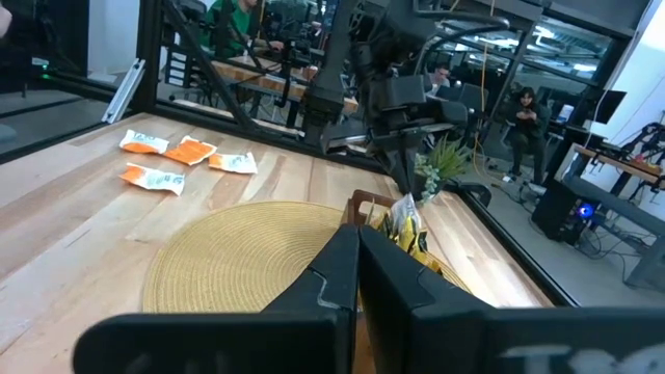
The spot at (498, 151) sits 399 centimetres from the camera.
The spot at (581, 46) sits 375 centimetres from the camera.
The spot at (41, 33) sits 67 centimetres from the camera.
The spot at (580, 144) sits 344 centimetres from the camera.
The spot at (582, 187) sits 307 centimetres from the camera.
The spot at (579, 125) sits 353 centimetres from the camera.
